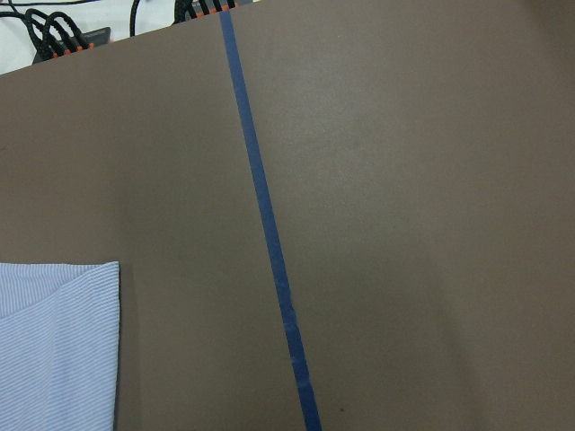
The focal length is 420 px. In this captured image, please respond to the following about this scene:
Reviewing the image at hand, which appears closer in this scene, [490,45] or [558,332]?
[558,332]

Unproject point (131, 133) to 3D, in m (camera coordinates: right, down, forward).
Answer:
(-0.133, -0.069, 0.353)

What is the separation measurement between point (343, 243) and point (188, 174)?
0.448 feet

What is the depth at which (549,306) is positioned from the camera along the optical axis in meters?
0.278

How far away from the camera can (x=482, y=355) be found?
0.900 ft

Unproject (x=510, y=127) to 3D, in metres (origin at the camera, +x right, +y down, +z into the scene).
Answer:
(0.170, -0.067, 0.318)

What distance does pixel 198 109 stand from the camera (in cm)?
35.3

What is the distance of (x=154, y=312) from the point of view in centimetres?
30.7

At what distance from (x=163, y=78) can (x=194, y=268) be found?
0.173 metres

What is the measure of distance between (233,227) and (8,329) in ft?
0.608

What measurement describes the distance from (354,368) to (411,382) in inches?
1.48

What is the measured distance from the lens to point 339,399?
0.906 feet

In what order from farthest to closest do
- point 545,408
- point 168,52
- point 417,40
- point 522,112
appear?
point 168,52 → point 417,40 → point 522,112 → point 545,408

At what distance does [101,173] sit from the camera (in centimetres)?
34.5

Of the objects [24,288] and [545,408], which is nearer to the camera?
[545,408]

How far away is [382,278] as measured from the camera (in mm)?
296

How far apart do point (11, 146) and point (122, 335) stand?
0.200 meters

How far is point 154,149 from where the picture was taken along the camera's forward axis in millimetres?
346

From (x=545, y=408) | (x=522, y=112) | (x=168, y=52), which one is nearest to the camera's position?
(x=545, y=408)

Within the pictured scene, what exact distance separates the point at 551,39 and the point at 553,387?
266 mm

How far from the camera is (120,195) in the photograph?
338 mm

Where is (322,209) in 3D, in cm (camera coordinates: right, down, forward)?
(2.5, -0.3, 31.5)
